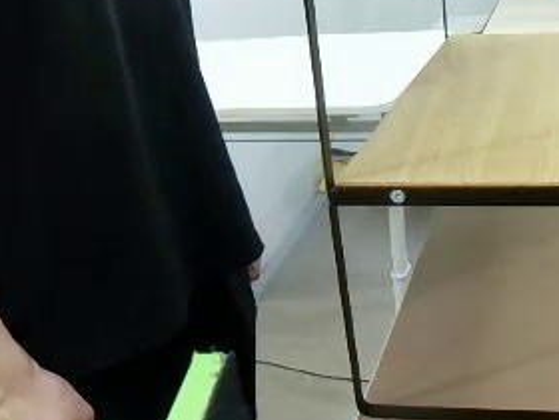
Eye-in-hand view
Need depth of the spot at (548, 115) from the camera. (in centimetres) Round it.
~44 centimetres

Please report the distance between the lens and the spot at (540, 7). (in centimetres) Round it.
~213 centimetres

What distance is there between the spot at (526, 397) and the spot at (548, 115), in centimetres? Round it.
~18 centimetres

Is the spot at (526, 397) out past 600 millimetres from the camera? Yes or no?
no

